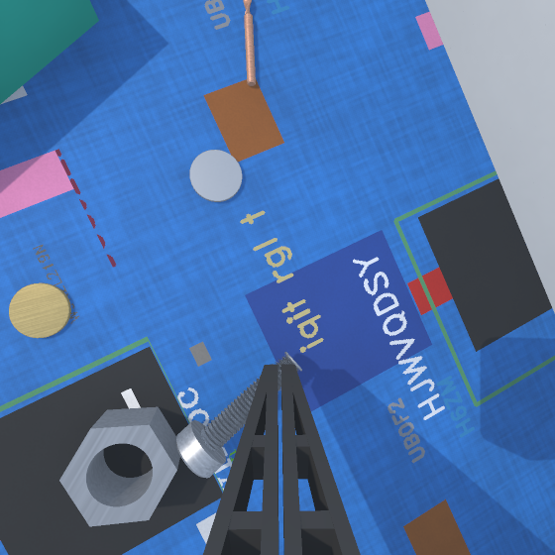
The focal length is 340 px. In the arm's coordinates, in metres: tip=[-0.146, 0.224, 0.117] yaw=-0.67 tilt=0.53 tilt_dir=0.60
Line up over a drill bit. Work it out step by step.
Drill bit: at (249, 45)
Where the gripper would land: (267, 356)
Error right in the picture ≈ -0.007 m
Error up in the picture ≈ 0.125 m
Picture right, in the arm's axes = (cos(yaw), sin(yaw)) = (cos(-0.67), sin(-0.67)) = (0.784, -0.621)
Picture up, in the arm's axes = (-sin(yaw), cos(yaw)) = (0.621, 0.784)
Move = error right × picture right + error up × picture up = -0.007 × (0.784, -0.621) + 0.125 × (0.621, 0.784) = (0.072, 0.102) m
Target = tip + move = (-0.146, 0.224) + (0.072, 0.102) = (-0.074, 0.326) m
Distance to move = √(0.072² + 0.102²) = 0.125 m
Lined up already (within 0.02 m)? 0.125 ≥ 0.02, so no
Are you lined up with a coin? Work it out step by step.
Coin: at (215, 175)
Where the gripper would land: (267, 356)
Error right in the picture ≈ -0.021 m
Error up in the picture ≈ 0.073 m
Picture right, in the arm's axes = (cos(yaw), sin(yaw)) = (cos(-0.67), sin(-0.67)) = (0.784, -0.621)
Picture up, in the arm's axes = (-sin(yaw), cos(yaw)) = (0.621, 0.784)
Move = error right × picture right + error up × picture up = -0.021 × (0.784, -0.621) + 0.073 × (0.621, 0.784) = (0.029, 0.070) m
Target = tip + move = (-0.146, 0.224) + (0.029, 0.070) = (-0.117, 0.294) m
Distance to move = √(0.029² + 0.070²) = 0.076 m
Lined up (within 0.02 m)? 0.076 ≥ 0.02, so no
